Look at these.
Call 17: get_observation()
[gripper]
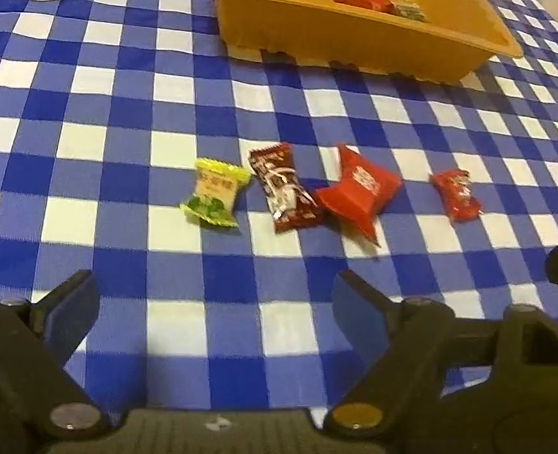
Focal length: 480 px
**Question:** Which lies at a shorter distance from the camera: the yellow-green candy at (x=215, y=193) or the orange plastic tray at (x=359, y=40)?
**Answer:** the yellow-green candy

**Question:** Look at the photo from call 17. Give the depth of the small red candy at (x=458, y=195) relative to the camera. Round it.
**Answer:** ~12 in

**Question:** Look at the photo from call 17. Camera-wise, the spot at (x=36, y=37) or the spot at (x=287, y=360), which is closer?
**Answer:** the spot at (x=287, y=360)

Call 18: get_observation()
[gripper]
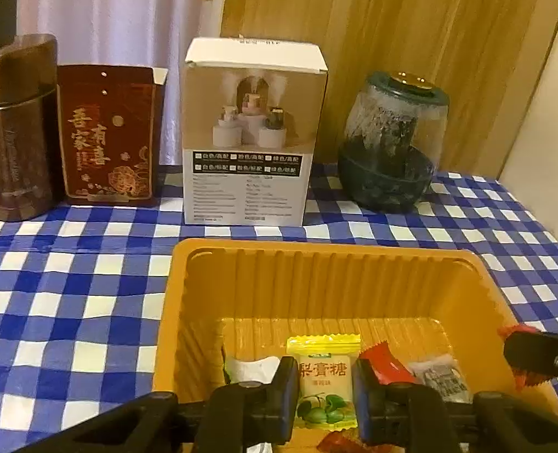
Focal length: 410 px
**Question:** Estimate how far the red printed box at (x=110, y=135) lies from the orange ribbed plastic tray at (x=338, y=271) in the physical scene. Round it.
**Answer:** ~11 in

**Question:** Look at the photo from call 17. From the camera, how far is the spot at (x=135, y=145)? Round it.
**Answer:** ~11 in

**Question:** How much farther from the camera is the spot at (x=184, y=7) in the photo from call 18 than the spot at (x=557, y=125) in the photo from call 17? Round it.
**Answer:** 28 in

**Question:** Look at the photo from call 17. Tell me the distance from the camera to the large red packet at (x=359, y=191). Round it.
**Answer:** ~10 in

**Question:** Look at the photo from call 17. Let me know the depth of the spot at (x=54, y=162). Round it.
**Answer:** ~10 in

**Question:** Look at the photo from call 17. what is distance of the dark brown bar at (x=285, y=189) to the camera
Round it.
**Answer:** ~10 in

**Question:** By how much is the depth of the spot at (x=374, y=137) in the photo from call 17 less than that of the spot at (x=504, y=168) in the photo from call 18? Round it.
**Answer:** 13 in

